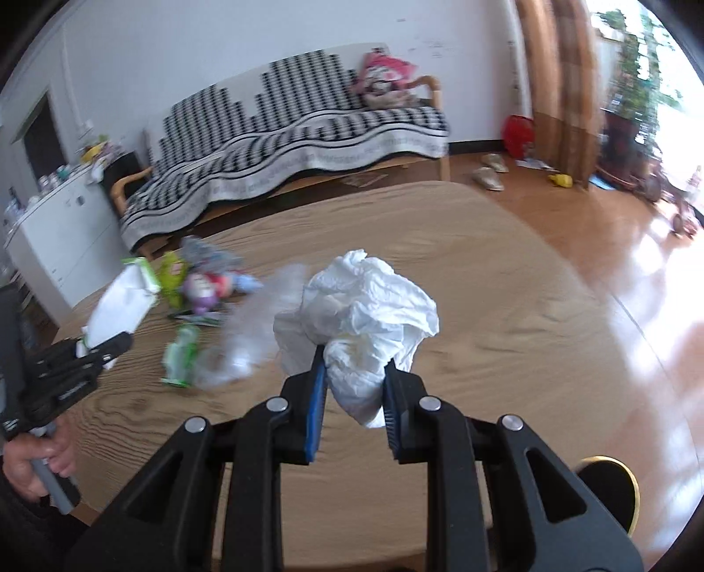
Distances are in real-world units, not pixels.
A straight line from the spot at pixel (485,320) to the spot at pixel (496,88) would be 2250 millimeters long.
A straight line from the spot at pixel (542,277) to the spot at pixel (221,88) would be 1799 millimeters long.
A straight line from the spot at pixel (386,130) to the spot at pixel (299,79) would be 752 millimeters long.
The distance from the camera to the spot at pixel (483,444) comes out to 65 millimeters.
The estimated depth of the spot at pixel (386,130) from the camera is 967 millimeters.
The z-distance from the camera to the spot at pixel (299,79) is 1196 millimeters.
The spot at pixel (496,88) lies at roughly 1466 millimeters from the camera.
